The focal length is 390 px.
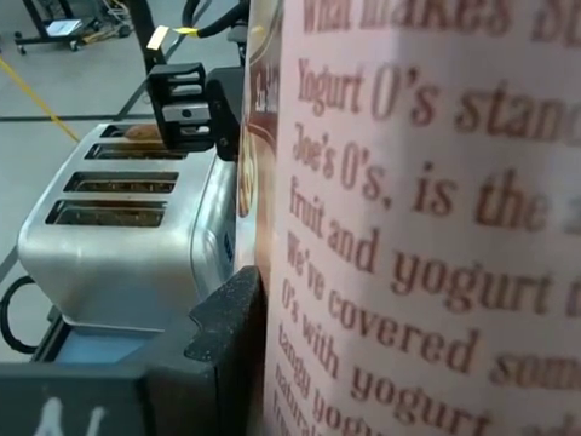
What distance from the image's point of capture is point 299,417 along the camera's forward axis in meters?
0.07

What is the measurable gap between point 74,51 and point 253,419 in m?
4.66

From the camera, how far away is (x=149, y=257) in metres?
0.42

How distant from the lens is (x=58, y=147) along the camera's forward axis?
270.4cm

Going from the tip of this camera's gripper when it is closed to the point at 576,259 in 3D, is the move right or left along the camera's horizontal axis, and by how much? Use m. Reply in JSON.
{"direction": "right", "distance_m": 0.026}

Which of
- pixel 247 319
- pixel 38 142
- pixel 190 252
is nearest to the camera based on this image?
pixel 247 319

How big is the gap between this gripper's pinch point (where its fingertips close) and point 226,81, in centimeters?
17.5

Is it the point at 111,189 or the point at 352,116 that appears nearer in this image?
the point at 352,116

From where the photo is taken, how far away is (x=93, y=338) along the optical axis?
542 mm

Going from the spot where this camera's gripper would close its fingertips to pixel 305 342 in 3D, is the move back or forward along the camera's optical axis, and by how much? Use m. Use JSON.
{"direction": "back", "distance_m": 0.047}

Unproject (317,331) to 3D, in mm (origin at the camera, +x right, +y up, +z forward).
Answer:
(4, -17, 59)

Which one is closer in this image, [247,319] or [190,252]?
[247,319]

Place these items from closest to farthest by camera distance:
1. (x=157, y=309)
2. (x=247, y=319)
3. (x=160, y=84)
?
1. (x=247, y=319)
2. (x=160, y=84)
3. (x=157, y=309)

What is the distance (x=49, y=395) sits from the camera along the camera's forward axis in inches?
1.37

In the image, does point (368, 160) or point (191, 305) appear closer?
point (368, 160)

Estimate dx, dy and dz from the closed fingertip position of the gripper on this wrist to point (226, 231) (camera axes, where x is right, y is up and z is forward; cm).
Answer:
(-7.9, 0.4, 33.4)

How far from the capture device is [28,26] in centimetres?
369.7

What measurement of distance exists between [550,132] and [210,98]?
23.7cm

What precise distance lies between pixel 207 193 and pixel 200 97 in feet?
0.64

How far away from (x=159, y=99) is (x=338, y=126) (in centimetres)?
24.2

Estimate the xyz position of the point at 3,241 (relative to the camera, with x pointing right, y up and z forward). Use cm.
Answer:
(-156.6, -12.8, 206.1)

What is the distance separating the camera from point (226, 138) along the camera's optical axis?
267mm

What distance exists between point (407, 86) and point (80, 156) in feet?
1.86

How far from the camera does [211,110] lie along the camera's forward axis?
0.857ft

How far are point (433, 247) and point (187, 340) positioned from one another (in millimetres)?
43

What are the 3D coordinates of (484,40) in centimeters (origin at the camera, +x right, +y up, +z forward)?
(2.1, 1.9, 4.2)

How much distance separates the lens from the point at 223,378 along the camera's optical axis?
0.06 m
